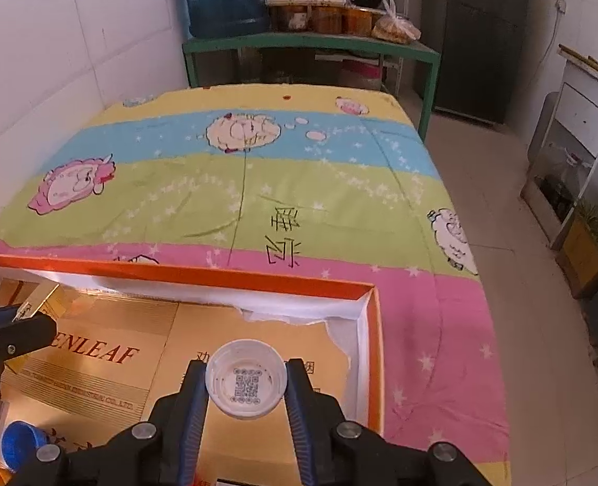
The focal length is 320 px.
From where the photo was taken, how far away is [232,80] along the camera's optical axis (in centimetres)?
155.7

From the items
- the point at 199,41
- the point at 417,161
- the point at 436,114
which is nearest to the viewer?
the point at 417,161

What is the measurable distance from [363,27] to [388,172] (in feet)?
2.857

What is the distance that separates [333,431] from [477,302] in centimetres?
17.3

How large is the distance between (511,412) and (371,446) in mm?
851

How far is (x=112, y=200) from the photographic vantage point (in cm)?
26.2

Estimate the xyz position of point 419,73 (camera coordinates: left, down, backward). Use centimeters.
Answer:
(-85.6, -117.2, -188.9)

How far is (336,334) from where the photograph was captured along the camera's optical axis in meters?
0.172

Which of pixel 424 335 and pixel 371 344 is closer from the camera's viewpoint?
pixel 371 344

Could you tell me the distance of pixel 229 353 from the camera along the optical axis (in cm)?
11.3

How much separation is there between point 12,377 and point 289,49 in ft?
5.929

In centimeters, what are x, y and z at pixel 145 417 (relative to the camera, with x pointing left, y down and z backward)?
(7.6, 8.7, -13.2)

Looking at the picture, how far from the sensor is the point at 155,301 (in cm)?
18.3

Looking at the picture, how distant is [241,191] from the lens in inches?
10.62

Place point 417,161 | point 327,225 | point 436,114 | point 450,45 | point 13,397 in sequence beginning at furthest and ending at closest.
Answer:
1. point 436,114
2. point 450,45
3. point 417,161
4. point 327,225
5. point 13,397

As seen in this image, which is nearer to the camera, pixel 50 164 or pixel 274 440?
pixel 274 440

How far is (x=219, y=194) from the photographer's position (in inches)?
10.44

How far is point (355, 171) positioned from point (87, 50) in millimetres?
516

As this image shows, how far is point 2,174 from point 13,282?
202mm

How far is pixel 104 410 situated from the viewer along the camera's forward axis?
0.130 meters

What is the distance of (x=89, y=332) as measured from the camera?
0.164 metres

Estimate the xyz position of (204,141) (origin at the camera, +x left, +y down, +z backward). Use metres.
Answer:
(0.101, -0.115, -0.336)

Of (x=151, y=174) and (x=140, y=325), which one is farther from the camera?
(x=151, y=174)
